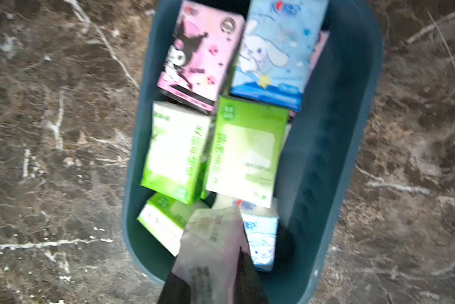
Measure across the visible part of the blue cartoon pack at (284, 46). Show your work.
True size ≈ 5.0 cm
Edge pixels: (242, 36), (311, 54)
Apparent size = √((311 − 242)² + (54 − 36)²) = 71 px
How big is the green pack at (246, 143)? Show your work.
True size ≈ 7.0 cm
Edge pixels: (237, 198), (254, 103)
Apparent size = √((254 − 237)² + (198 − 103)²) = 97 px
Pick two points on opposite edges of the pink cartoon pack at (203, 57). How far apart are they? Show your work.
True size ≈ 5.1 cm
Edge pixels: (169, 47), (228, 65)
Apparent size = √((228 − 169)² + (65 − 47)²) = 62 px
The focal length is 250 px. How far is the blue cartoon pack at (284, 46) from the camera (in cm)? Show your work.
Distance from the camera = focal length × true size ÷ apparent size = 250 × 5.0 ÷ 71 = 17.6 cm
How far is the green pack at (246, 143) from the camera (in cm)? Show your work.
Distance from the camera = focal length × true size ÷ apparent size = 250 × 7.0 ÷ 97 = 18.0 cm
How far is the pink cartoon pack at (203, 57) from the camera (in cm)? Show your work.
Distance from the camera = focal length × true size ÷ apparent size = 250 × 5.1 ÷ 62 = 20.6 cm
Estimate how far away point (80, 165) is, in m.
0.309
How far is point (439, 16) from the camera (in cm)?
20.1
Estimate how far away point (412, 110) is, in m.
0.212
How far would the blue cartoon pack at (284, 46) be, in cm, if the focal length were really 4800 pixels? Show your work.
Distance from the camera = focal length × true size ÷ apparent size = 4800 × 5.0 ÷ 71 = 338.0 cm
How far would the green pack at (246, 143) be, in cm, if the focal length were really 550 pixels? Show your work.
Distance from the camera = focal length × true size ÷ apparent size = 550 × 7.0 ÷ 97 = 39.7 cm
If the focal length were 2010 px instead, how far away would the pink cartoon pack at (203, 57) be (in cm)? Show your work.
Distance from the camera = focal length × true size ÷ apparent size = 2010 × 5.1 ÷ 62 = 165.3 cm
